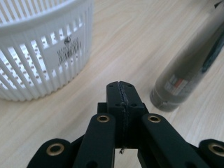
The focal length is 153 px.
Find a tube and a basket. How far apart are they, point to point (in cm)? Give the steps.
Tube: pixel (185, 70), depth: about 12.6 cm
Basket: pixel (24, 45), depth: about 11.4 cm
Offset across the image: about 12.9 cm
Depth offset = 12.6 - 11.4 = 1.2 cm
Distance = sqrt(offset across the image^2 + depth offset^2) = sqrt(12.9^2 + 1.2^2) = 13.0 cm
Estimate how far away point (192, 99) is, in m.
0.195
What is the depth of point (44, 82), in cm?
15.6
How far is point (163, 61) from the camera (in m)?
0.230
